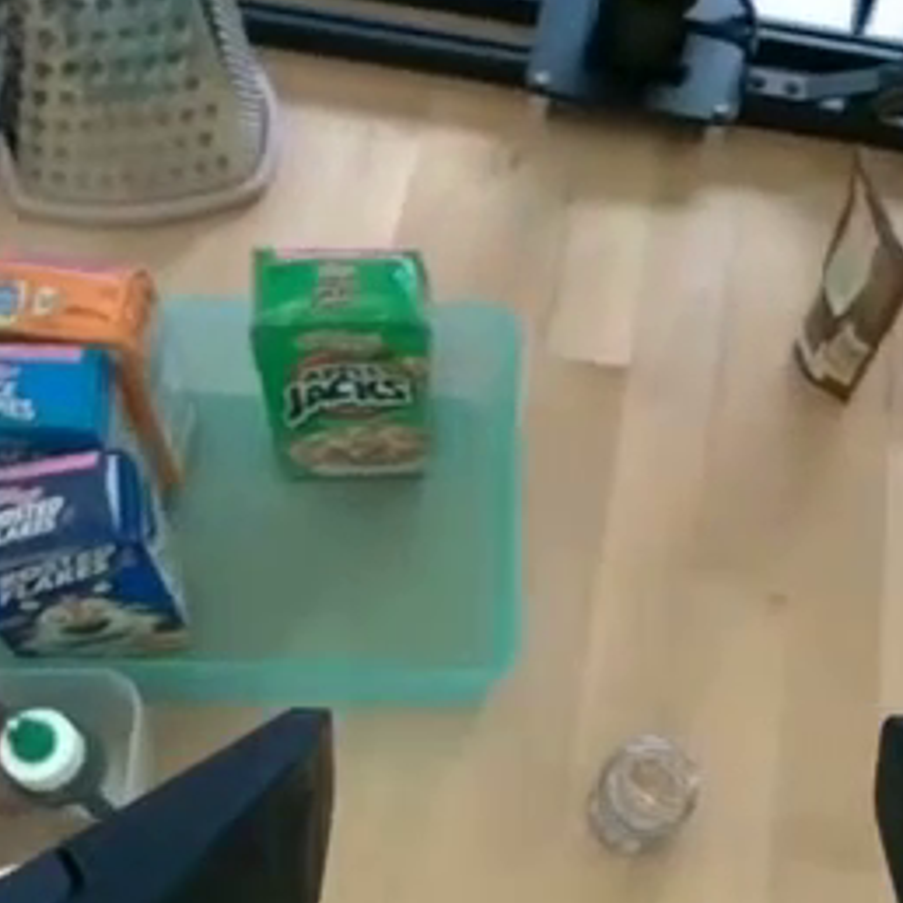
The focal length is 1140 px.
Tell me if the jar at (645, 792) is wider than 8 centimetres.
No

i need the depth for the jar at (645, 792)
Round it. Spell it out.
Forty-six centimetres

